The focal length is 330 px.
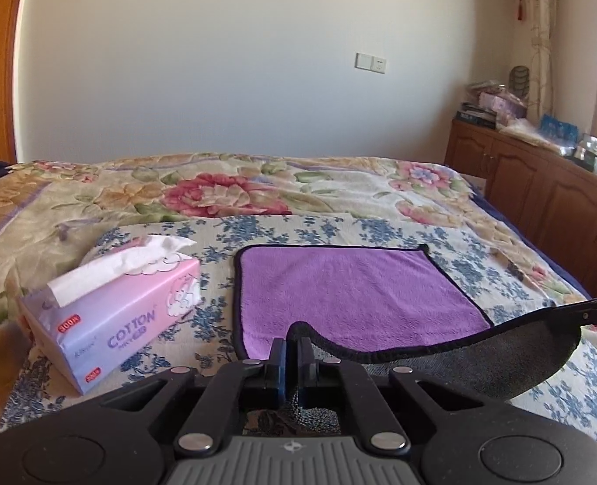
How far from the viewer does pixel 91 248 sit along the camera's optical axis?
1.443 feet

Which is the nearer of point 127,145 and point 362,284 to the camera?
point 362,284

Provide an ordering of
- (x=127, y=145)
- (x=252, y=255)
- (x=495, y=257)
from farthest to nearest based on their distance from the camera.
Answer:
(x=127, y=145) → (x=495, y=257) → (x=252, y=255)

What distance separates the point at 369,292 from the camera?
0.37m

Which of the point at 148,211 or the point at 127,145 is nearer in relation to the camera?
the point at 148,211

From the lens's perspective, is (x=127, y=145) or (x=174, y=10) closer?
(x=174, y=10)

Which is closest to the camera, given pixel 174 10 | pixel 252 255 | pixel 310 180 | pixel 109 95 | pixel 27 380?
pixel 27 380

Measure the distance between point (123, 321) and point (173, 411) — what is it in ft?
0.60

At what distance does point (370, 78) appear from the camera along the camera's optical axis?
156.7 cm

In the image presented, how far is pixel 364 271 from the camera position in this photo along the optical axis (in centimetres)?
41.3

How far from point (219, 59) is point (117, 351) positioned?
1555 millimetres

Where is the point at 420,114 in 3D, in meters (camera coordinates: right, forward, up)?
(0.701, 1.699, 0.755)

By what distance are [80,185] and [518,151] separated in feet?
5.59

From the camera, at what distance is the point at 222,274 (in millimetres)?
377

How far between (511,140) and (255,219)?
1432 millimetres

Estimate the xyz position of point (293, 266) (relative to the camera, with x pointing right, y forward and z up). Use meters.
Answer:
(-0.007, 0.407, -0.029)

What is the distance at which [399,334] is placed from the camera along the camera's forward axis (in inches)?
12.01

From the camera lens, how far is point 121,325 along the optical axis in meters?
0.22

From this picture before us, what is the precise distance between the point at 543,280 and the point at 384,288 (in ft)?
1.36

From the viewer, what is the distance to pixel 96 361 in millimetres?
200

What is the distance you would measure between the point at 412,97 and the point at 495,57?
72.3 cm

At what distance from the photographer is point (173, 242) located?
11.06 inches

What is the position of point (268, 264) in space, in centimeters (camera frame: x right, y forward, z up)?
(-3.7, 40.4, -2.7)
